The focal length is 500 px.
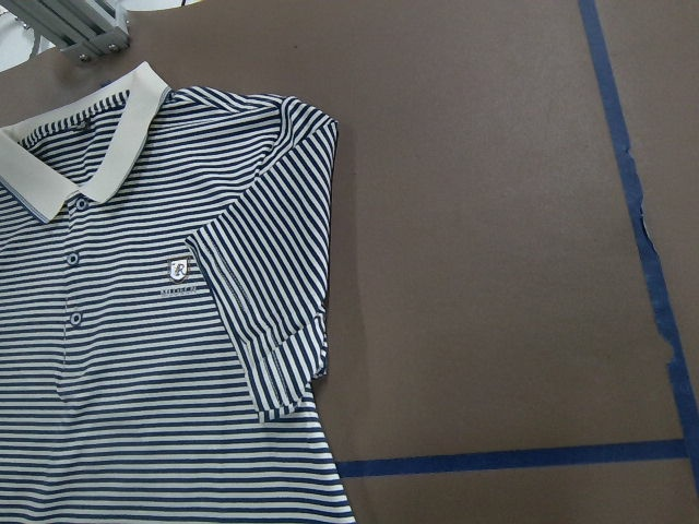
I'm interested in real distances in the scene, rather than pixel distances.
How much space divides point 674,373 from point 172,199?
371 mm

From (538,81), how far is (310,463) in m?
0.30

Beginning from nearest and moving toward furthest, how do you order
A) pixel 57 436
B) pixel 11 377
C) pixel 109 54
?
pixel 57 436
pixel 11 377
pixel 109 54

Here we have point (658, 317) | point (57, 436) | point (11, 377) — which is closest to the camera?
point (658, 317)

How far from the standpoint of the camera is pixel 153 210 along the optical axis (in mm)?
416

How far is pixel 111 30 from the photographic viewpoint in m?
0.44

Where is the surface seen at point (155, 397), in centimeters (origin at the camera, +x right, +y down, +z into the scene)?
(-14.4, 10.2, 37.2)

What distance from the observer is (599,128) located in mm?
327

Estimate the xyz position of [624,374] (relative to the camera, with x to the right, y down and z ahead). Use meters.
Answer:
(0.158, 0.066, 0.291)

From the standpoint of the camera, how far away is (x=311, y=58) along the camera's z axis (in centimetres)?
40.9

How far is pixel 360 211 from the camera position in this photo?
1.204 ft

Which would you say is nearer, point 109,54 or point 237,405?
point 237,405

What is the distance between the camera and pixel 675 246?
29.8 centimetres

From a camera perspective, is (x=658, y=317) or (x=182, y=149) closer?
(x=658, y=317)

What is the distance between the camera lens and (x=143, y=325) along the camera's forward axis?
39.2cm

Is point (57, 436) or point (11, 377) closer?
point (57, 436)

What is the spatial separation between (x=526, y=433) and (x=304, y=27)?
34.9 centimetres

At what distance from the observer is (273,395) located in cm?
32.1

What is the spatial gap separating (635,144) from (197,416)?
345mm

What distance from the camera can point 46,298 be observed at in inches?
16.77

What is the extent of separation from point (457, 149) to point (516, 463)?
0.678ft

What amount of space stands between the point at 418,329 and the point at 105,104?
1.112 ft

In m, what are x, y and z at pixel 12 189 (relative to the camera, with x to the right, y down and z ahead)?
(-0.308, -0.065, 0.458)
